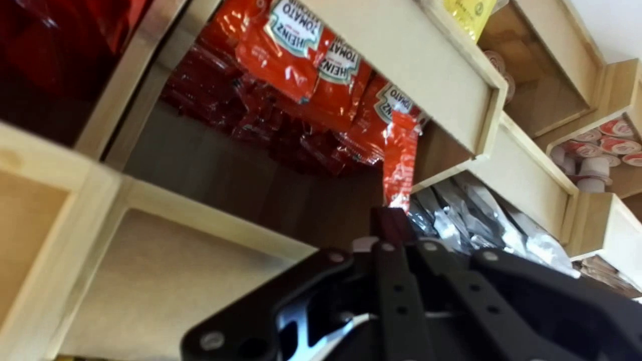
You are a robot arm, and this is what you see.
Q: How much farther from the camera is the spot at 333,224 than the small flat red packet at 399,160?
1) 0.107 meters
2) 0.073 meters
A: 2)
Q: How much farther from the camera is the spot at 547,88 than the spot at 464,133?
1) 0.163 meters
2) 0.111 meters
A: 1)
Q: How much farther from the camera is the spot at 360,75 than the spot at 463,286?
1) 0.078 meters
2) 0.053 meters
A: 1)
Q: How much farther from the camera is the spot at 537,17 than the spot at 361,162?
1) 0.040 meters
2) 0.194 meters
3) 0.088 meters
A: 1)
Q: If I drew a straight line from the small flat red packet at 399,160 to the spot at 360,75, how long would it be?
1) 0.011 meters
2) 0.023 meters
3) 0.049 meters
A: 3)
